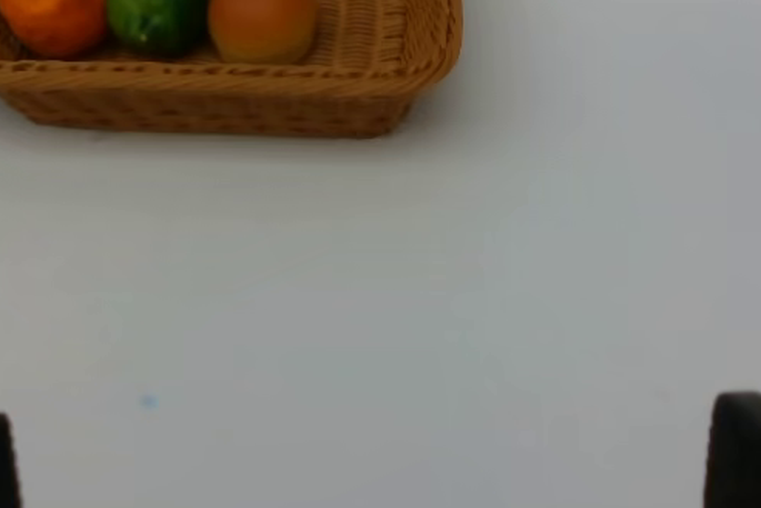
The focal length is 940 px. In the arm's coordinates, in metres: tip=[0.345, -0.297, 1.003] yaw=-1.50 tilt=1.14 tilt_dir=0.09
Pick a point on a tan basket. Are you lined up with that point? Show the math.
Tan basket: pixel (223, 98)
Going straight down, the gripper lands: below the picture
Gap right in the picture ≈ -0.062 m
Gap up in the picture ≈ 0.334 m
Picture right, in the arm's axes = (cos(yaw), sin(yaw)) = (cos(-1.50), sin(-1.50)) = (0.071, -0.997)
Picture up, in the arm's axes = (-sin(yaw), cos(yaw)) = (0.997, 0.071)
Move = gap right × picture right + gap up × picture up = -0.062 × (0.071, -0.997) + 0.334 × (0.997, 0.071) = (0.329, 0.086) m
Goal = tip + move = (0.345, -0.297) + (0.329, 0.086) = (0.674, -0.211) m
Length of the move = √(0.329² + 0.086²) = 0.340 m
Lined up (within 0.02 m)? 0.340 ≥ 0.02, so no
